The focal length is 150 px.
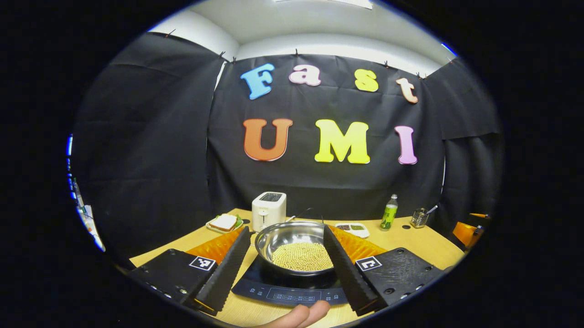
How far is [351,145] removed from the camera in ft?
2.655

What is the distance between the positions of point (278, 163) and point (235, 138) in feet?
1.126

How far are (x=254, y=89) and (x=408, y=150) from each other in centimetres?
113.6

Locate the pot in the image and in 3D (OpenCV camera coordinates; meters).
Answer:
(292, 243), at (0.005, 0.285, 0.409)

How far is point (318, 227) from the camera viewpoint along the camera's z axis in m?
0.445

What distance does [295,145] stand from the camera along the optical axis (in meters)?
0.851

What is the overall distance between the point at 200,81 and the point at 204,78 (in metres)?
0.061

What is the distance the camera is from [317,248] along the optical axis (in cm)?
38.0

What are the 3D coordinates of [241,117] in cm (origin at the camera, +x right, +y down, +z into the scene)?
(-32.6, -36.7, 88.6)

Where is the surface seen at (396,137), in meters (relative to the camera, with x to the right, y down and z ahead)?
(0.681, -0.210, 0.739)

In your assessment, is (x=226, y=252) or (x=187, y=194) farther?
(x=187, y=194)

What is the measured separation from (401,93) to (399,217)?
0.988 metres

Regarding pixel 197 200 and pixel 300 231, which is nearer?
pixel 300 231

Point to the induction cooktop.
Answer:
(287, 289)

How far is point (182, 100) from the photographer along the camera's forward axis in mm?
654

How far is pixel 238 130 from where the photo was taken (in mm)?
886

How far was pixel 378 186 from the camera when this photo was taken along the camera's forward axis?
2.501 feet

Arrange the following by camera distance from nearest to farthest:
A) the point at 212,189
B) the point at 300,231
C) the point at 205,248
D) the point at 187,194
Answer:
1. the point at 205,248
2. the point at 300,231
3. the point at 187,194
4. the point at 212,189

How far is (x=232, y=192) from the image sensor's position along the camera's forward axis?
2.932ft
